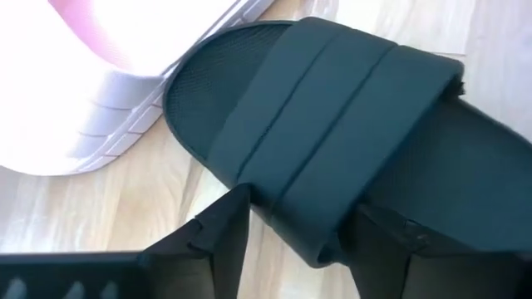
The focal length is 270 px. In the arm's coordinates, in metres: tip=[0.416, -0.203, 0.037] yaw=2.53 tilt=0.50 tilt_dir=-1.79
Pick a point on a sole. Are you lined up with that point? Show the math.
Sole: pixel (296, 228)
Where the gripper would land: (293, 198)
Error right in the image ≈ 0.003 m
Error up in the image ≈ -0.010 m
Image right, in the arm's axes = (cos(yaw), sin(yaw)) = (cos(2.53), sin(2.53)) = (-0.819, 0.574)
Image up, in the arm's axes = (-sin(yaw), cos(yaw)) = (-0.574, -0.819)
Move = error right · image right + error up · image up = 0.003 · (-0.819, 0.574) + (-0.010) · (-0.574, -0.819) = (0.003, 0.010) m
Goal = tip + move = (0.416, -0.203) + (0.003, 0.010) = (0.419, -0.193) m
Distance to move = √(0.003² + 0.010²) = 0.010 m
Lined up (within 0.02 m)? 0.010 < 0.02, so yes
